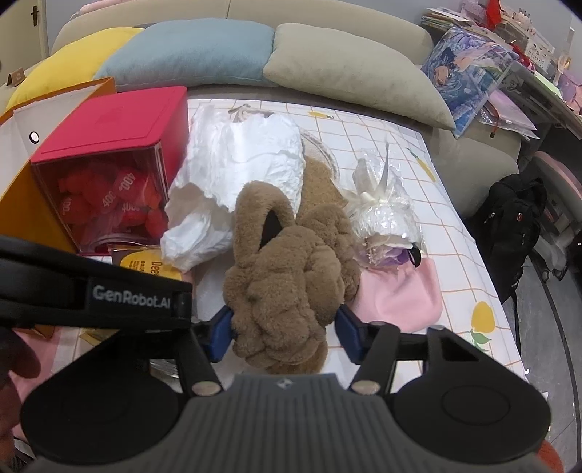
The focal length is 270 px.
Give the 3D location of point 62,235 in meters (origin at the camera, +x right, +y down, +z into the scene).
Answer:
(-0.213, -0.008, 0.194)

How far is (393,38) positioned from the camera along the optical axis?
919 millimetres

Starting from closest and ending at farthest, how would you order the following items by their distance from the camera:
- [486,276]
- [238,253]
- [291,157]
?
1. [238,253]
2. [291,157]
3. [486,276]

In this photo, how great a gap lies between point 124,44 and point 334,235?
0.804 metres

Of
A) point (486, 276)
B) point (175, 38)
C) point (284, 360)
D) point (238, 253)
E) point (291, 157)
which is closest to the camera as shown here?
point (284, 360)

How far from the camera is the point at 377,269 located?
9.80 inches

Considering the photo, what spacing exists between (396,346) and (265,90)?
57.8cm

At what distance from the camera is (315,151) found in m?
0.288

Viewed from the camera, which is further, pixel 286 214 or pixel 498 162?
pixel 498 162

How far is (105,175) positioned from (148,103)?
7.3cm

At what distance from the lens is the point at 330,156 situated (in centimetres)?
30.2

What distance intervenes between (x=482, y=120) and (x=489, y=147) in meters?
0.092

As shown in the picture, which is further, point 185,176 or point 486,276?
point 486,276

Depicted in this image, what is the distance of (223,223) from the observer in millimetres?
199

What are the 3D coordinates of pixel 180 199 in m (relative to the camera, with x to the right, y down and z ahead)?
(-0.076, -0.032, 0.184)

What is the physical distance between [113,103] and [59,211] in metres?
0.111

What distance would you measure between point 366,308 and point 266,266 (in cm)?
12.2

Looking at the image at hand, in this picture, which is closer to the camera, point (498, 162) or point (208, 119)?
point (208, 119)

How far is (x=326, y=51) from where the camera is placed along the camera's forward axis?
0.482 meters

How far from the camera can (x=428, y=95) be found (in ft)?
1.626

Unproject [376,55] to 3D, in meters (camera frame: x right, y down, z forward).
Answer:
(0.221, -0.464, 0.524)

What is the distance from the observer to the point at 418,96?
19.29 inches

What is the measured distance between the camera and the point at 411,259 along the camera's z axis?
24.1 centimetres
